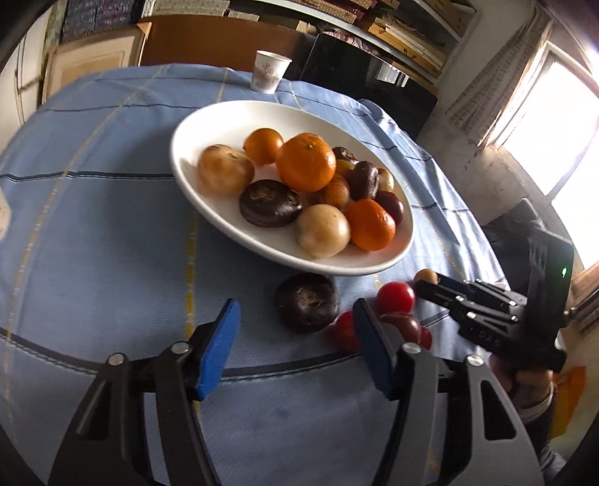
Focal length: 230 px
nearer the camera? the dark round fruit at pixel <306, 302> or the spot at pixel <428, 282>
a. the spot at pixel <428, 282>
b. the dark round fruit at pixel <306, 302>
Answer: b
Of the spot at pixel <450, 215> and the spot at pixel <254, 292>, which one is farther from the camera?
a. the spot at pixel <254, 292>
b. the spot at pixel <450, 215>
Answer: b
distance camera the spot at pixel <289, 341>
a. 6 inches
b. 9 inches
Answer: a
